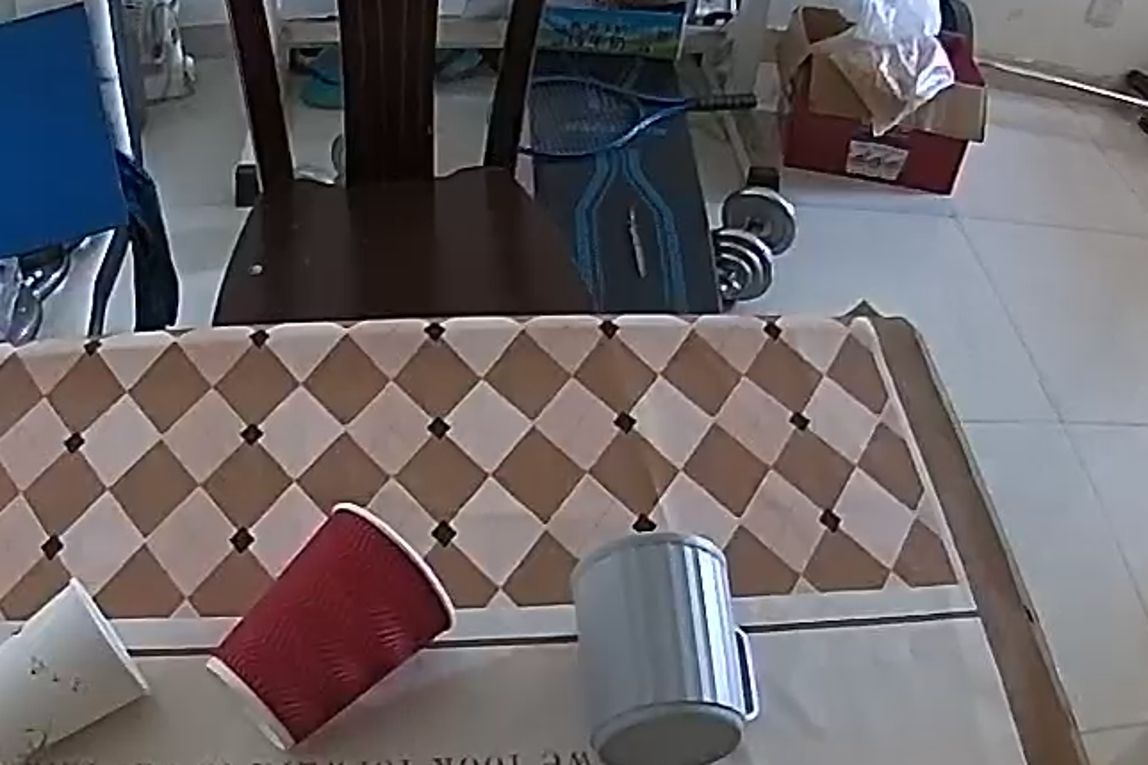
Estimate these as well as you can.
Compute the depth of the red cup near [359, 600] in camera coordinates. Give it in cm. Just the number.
55.7
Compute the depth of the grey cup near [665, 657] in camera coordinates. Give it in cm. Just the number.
54.4
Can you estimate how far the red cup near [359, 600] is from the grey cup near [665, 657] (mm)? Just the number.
158
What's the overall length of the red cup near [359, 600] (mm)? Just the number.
116
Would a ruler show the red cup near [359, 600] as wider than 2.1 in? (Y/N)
Y
